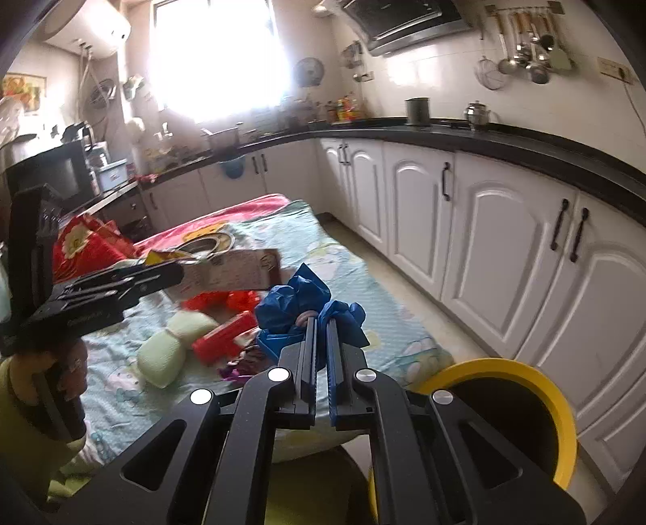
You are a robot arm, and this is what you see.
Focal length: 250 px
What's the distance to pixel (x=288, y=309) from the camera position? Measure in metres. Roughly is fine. Approx. 0.14 m
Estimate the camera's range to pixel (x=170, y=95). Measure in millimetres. Approx. 1497 mm
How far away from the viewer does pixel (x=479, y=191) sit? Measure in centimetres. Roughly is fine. Approx. 58 cm
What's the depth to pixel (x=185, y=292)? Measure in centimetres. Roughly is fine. Approx. 19 cm
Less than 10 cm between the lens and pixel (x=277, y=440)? No
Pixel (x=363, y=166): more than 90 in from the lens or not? No
